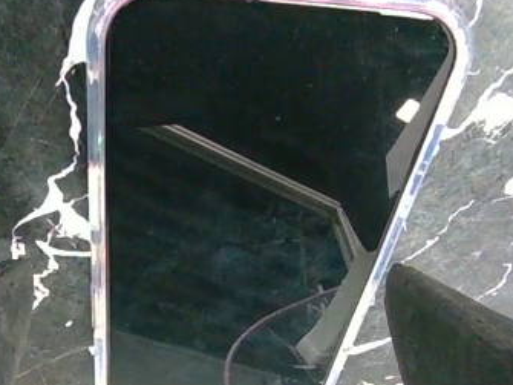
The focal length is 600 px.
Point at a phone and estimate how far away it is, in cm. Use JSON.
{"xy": [268, 103], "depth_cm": 12.6}
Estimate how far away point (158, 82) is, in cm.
12.0
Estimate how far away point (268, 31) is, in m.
0.115
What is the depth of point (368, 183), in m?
0.142
